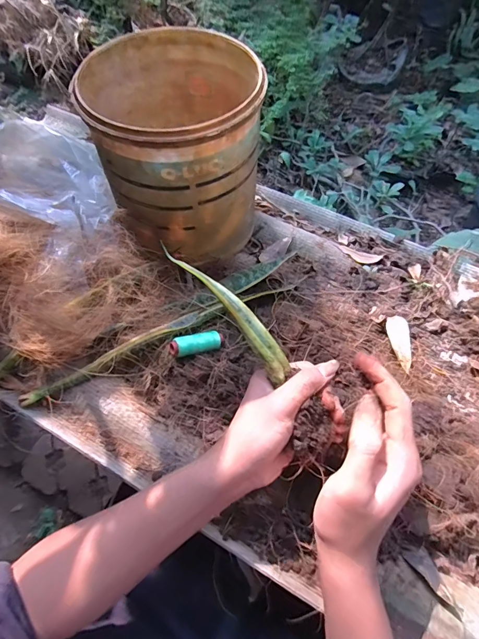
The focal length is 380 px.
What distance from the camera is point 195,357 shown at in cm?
40.9

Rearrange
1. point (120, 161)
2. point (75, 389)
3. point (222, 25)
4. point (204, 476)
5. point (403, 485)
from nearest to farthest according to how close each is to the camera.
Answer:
point (403, 485) < point (204, 476) < point (120, 161) < point (75, 389) < point (222, 25)

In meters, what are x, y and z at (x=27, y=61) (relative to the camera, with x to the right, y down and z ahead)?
(-1.156, -1.404, 2.081)

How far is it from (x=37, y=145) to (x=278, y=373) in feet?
1.63

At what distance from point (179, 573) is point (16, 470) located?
80.6cm

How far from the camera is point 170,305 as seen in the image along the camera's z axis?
1.457 ft

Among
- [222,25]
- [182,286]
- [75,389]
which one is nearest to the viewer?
[75,389]

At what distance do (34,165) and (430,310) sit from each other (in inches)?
22.76

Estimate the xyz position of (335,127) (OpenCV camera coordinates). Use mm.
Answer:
(521, -1043, 2076)

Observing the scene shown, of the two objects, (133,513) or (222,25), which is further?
(222,25)

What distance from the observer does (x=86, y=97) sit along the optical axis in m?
0.40

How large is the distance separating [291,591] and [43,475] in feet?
3.02

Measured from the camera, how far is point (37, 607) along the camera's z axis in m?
0.29

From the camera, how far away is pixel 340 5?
2065mm

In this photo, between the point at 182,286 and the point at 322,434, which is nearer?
the point at 322,434

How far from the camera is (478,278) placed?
1.578 ft

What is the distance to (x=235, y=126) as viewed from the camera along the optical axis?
0.34 metres

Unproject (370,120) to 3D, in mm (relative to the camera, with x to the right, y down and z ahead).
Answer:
(712, -1082, 2080)

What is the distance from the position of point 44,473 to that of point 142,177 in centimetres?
96.8

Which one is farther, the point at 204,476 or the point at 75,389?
the point at 75,389

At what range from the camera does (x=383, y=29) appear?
2.07 m

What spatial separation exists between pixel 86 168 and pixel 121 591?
1.464ft

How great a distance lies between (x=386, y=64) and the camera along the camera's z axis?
2107mm
